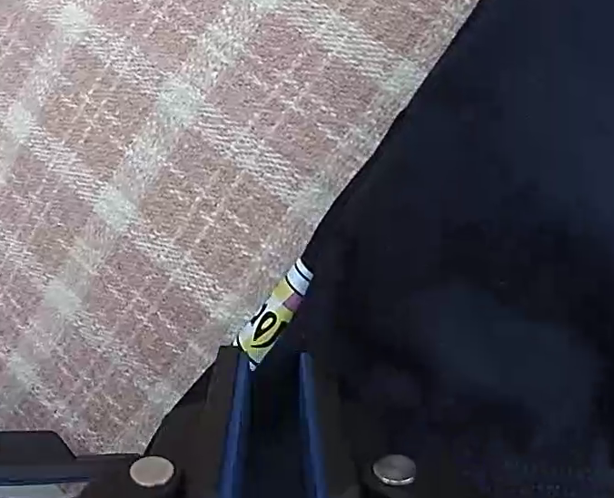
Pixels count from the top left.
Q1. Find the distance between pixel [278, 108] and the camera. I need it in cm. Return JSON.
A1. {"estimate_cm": 16.9}

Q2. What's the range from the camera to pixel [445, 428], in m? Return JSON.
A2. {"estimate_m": 0.147}

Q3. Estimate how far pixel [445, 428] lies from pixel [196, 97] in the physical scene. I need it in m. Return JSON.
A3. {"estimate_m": 0.129}

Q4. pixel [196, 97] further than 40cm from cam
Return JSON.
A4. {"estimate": false}

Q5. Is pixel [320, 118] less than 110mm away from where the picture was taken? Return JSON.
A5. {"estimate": false}

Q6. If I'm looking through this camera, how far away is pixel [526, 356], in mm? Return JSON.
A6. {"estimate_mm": 135}

